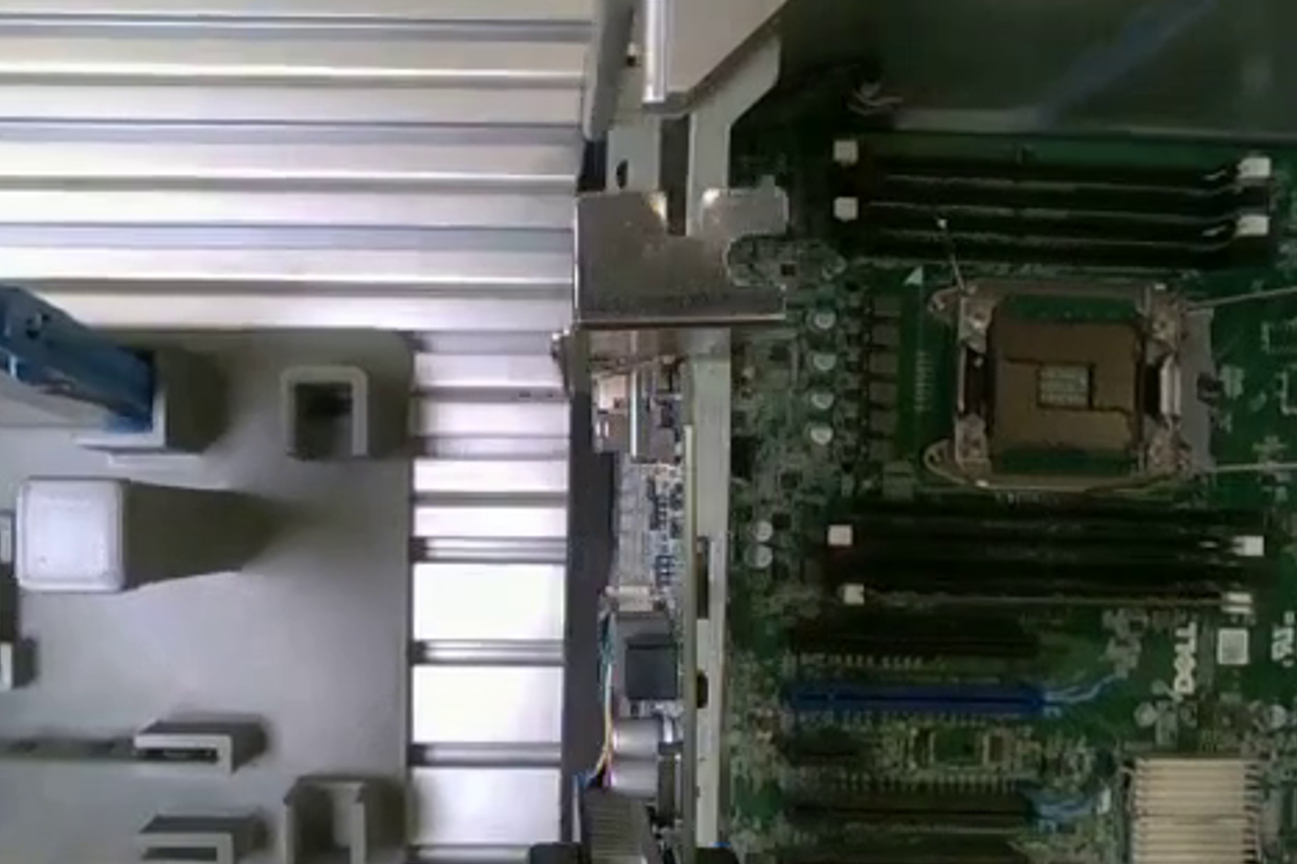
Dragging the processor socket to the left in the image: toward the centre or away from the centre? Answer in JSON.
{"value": "toward the centre"}
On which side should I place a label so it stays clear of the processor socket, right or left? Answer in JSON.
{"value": "left"}
